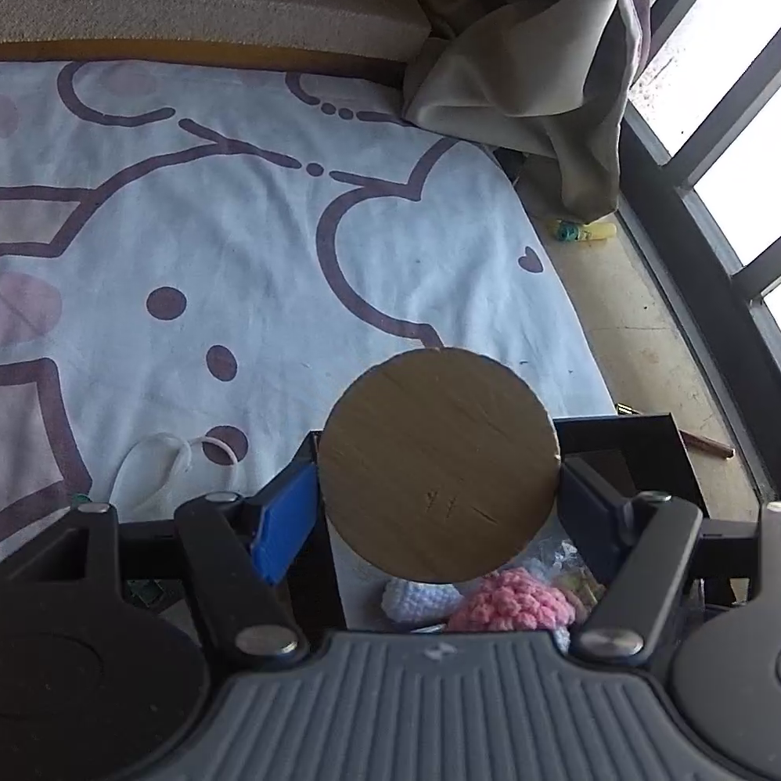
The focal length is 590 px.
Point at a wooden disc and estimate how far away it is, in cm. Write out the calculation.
Location: (437, 450)
Edge pixels: (438, 349), (438, 581)
Size in pixels = 581 - 349 = 232 px
Actual size ≈ 6.1 cm
Distance = focal length * actual size / size in pixels = 590 * 6.1 / 232 = 15.5 cm
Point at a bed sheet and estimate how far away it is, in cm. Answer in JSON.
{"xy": [63, 263], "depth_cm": 25.9}
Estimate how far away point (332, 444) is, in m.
0.15
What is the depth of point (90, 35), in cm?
32.3
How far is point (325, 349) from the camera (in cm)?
30.2
